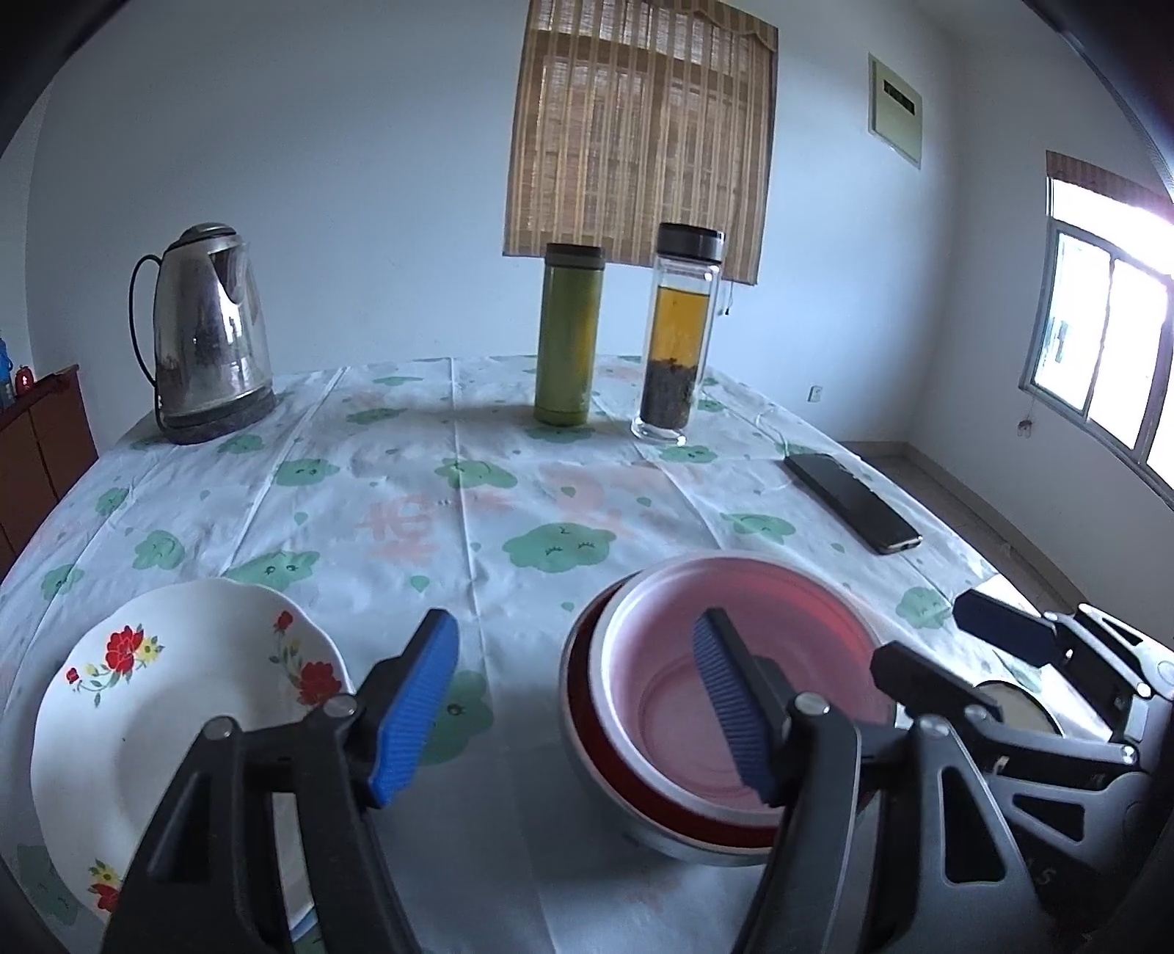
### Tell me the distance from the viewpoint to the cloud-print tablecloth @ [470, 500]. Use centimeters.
The cloud-print tablecloth @ [470, 500] sits about 32.1 centimeters away.

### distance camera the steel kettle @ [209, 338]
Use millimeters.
The depth is 351 millimeters.

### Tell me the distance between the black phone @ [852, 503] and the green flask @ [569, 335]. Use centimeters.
About 31.6 centimeters apart.

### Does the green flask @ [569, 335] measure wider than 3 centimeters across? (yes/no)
Yes

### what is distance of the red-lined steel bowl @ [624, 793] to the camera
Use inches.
Roughly 4.1 inches.

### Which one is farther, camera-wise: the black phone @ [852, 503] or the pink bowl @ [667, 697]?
The more distant is the black phone.

